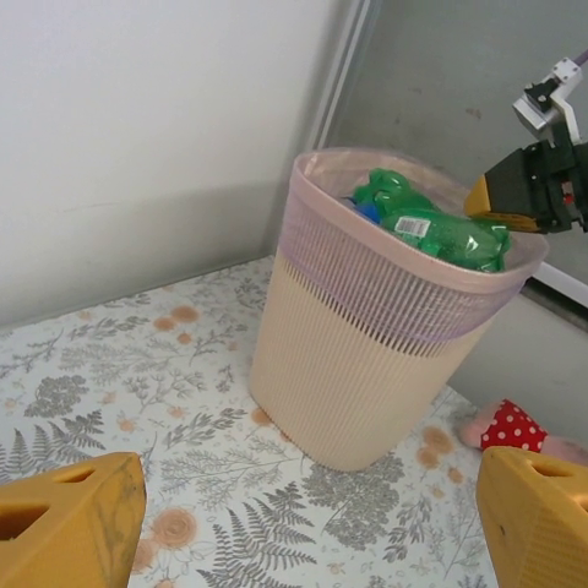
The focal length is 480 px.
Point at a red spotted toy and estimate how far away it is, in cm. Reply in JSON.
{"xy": [515, 429], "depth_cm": 62.1}
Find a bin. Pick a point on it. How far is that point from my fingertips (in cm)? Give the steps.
Where the fingertips would meet: at (310, 473), depth ≈ 9.3 cm
Bin: at (343, 366), depth ≈ 49.6 cm
Ahead = object depth - fingertip depth = 49.6 - 9.3 = 40.3 cm
Right of the fingertips ≈ 4.2 cm
Down from the fingertips ≈ 4.0 cm
Distance = √(ahead² + right² + down²) = √(40.3² + 4.2² + 4.0²) = 40.7 cm
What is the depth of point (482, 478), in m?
0.092
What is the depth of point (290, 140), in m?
0.881
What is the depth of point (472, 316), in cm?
43.5
